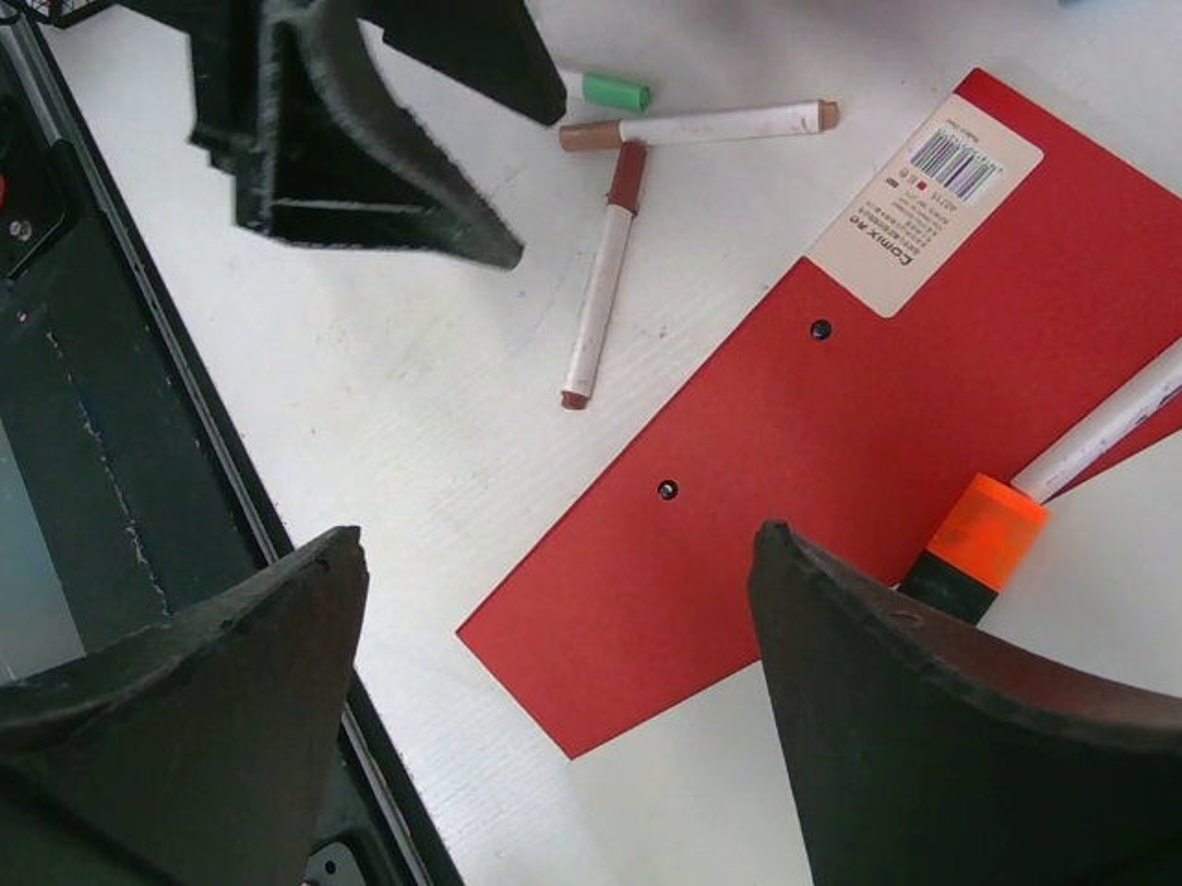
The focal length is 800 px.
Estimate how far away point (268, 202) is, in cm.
21.7
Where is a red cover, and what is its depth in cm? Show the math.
Location: (830, 434)
Opposite edges: (526, 709), (1123, 164)
Span in pixels = √((1123 - 526)² + (709 - 164)²) = 808 px
Real span ≈ 30.4 cm
Distance from the camera = focal length × real span / span in pixels = 800 × 30.4 / 808 = 30.1 cm
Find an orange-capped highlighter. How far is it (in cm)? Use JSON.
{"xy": [983, 539], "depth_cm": 26.8}
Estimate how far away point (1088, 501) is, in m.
0.271
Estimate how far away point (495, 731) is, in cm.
35.5
